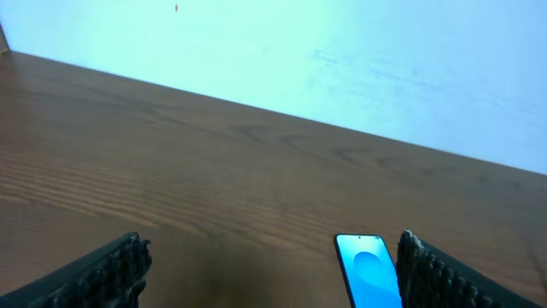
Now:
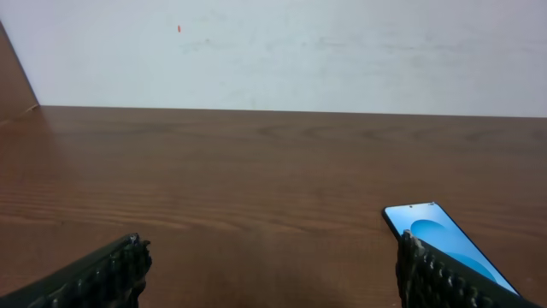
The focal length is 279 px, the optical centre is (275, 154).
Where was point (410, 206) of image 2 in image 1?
[359, 237]
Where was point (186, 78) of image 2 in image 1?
[176, 58]
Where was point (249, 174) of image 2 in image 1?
[222, 178]
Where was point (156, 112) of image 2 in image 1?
[139, 85]
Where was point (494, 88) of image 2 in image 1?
[460, 129]
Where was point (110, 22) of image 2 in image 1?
out of view
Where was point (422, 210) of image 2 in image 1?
[368, 243]
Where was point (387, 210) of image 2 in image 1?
[339, 237]
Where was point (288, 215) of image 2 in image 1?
[252, 227]
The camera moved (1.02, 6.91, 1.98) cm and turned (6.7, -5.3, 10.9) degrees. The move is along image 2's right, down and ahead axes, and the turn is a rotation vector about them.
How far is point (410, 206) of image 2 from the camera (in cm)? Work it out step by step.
In image 1: (359, 237)
Lens distortion: small
With the camera's turn undone = (359, 237) rotated by (-6.7, 5.3, -10.9) degrees = (411, 256)
Disparity in y = 256 - 206 = 50 px
Pixels from centre = 256 - 154 = 102 px
Depth = (focal length × move down - pixels from centre × move ahead) / disparity = (279 × 6.91 - 102 × 1.98) / 50 = (1927.89 - 201.96) / 50 = 1725.93 / 50 = 34.5 cm
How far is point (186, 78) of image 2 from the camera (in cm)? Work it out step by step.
In image 1: (176, 58)
Lens distortion: small
With the camera's turn undone = (176, 58) rotated by (-6.7, 5.3, -10.9) degrees = (194, 112)
Disparity in y = 112 - 78 = 34 px
Pixels from centre = 112 - 154 = -42 px
Depth = (focal length × move down - pixels from centre × move ahead) / disparity = (279 × 6.91 - (-42) × 1.98) / 34 = (1927.89 - (-83.16)) / 34 = 2011.05 / 34 = 59.1 cm
